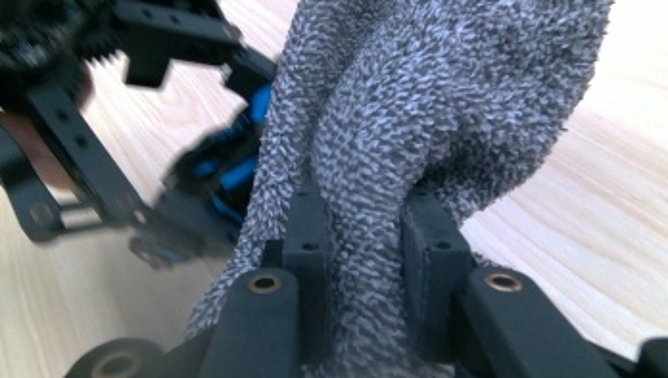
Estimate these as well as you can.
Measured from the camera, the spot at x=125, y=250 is 28.4 centimetres away.
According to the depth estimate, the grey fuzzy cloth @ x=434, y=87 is 8.9 centimetres from the camera.
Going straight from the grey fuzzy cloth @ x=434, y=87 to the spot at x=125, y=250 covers 26.4 centimetres.
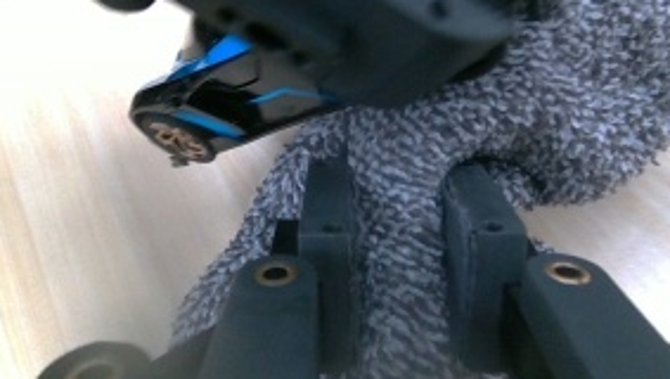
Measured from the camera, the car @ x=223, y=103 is 12.5 centimetres away.
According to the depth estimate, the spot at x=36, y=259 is 21.5 centimetres from the camera.
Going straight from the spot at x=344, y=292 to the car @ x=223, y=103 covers 6.7 centimetres.
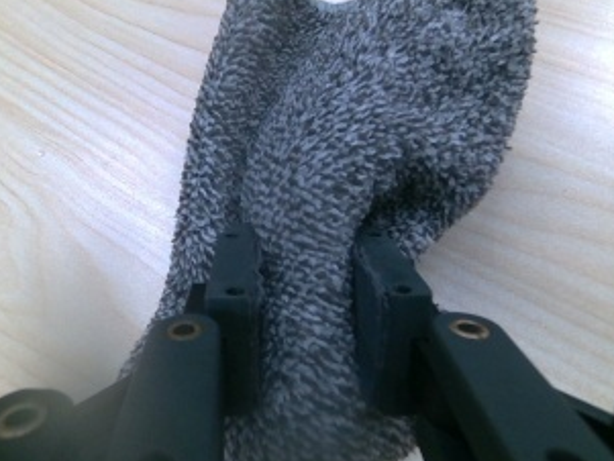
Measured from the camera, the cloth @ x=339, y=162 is 9.4 centimetres away.
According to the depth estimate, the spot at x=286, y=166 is 9.8 centimetres from the camera.
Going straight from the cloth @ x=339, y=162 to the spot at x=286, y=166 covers 1.2 centimetres.
